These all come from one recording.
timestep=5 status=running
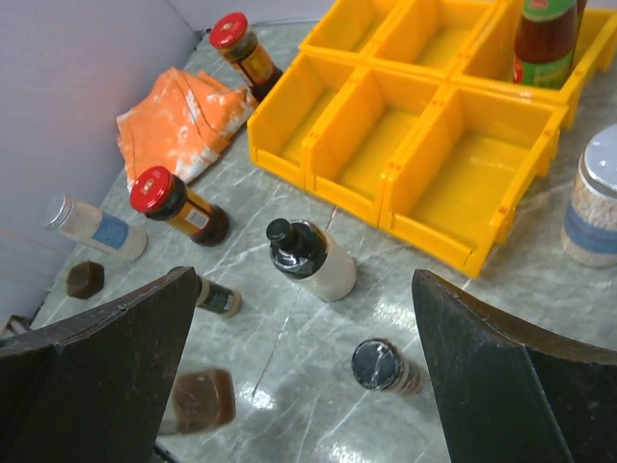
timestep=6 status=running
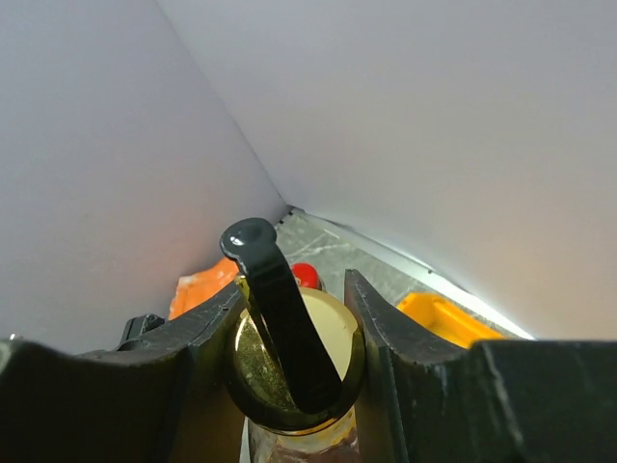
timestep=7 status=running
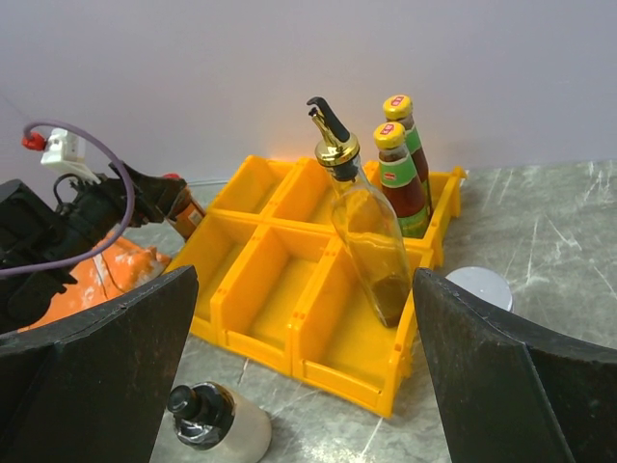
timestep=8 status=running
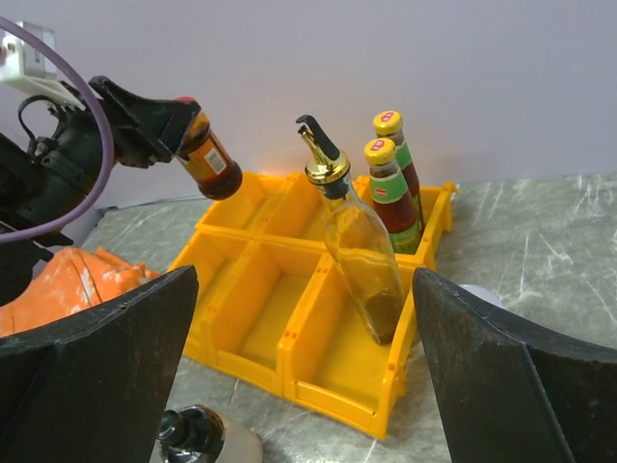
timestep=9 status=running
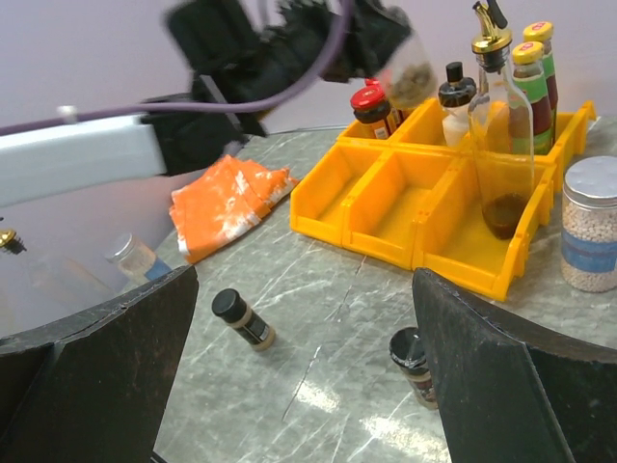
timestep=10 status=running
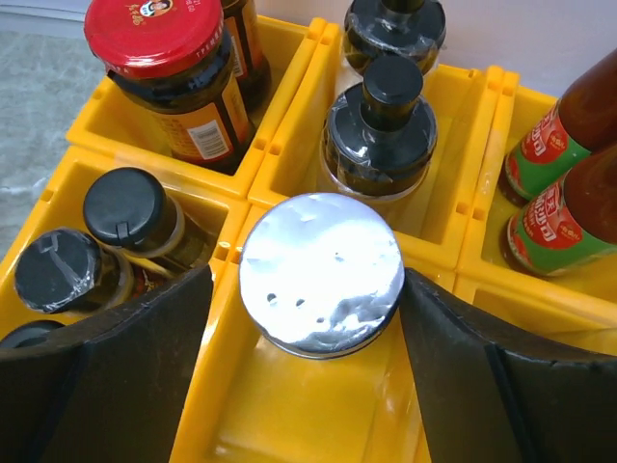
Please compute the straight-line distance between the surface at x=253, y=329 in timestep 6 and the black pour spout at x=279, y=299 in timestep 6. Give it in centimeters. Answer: 2.5 centimeters
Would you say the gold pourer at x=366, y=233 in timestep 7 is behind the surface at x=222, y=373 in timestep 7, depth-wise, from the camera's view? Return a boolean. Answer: false
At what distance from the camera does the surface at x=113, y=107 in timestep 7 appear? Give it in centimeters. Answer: 70.3 centimeters
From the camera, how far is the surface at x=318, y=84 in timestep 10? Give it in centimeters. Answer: 24.3 centimeters
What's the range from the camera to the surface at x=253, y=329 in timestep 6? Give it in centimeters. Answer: 10.1 centimeters
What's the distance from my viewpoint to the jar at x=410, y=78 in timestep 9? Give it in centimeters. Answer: 44.9 centimeters
